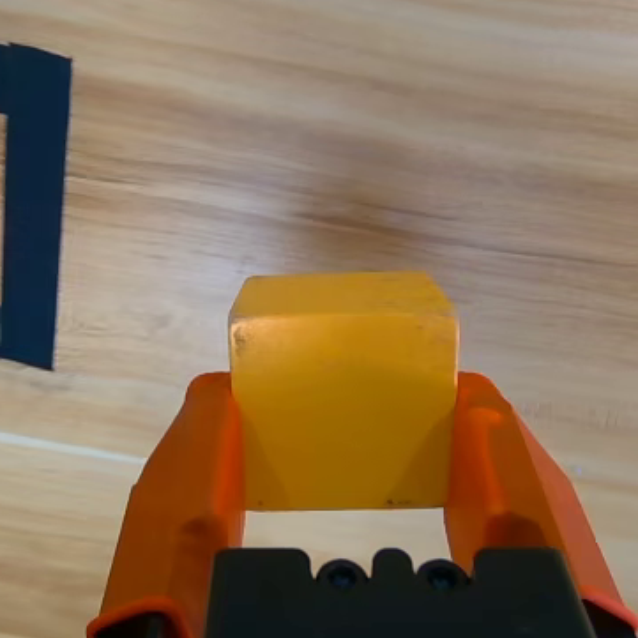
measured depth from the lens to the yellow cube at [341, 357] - 4.9 inches
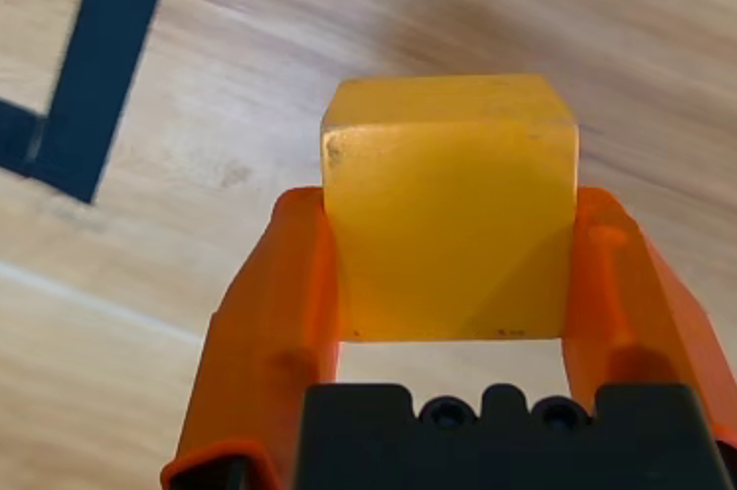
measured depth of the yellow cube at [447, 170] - 5.0 inches
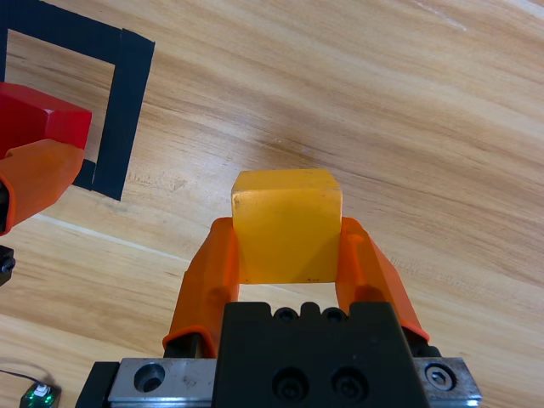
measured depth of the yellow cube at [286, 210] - 4.9 inches
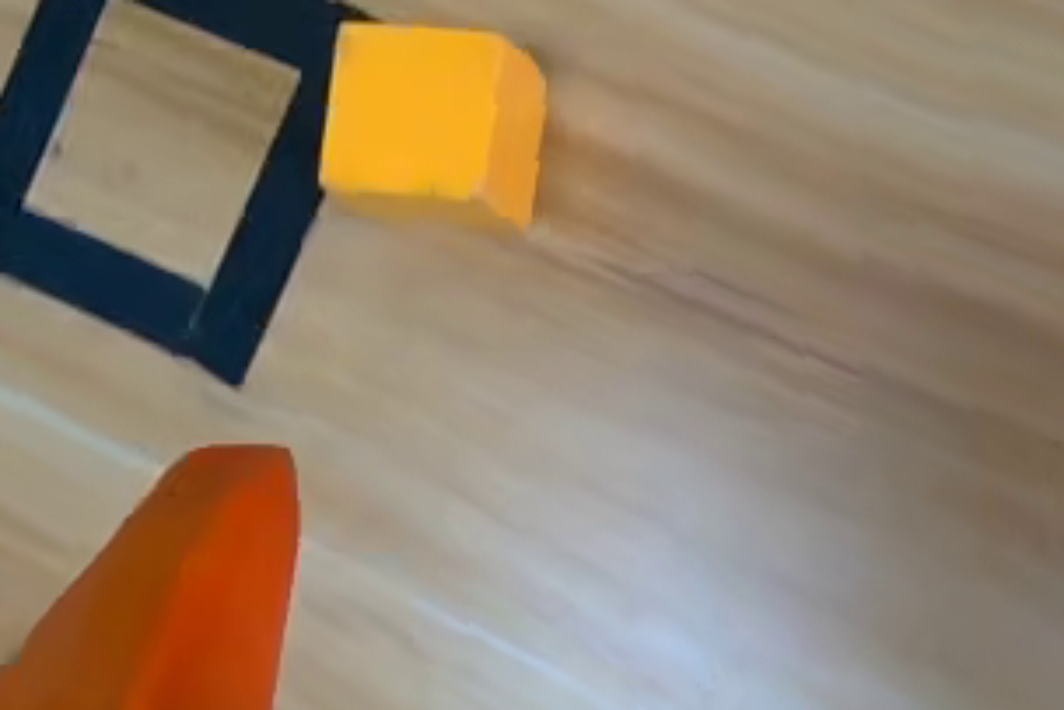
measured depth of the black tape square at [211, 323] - 14.3 inches
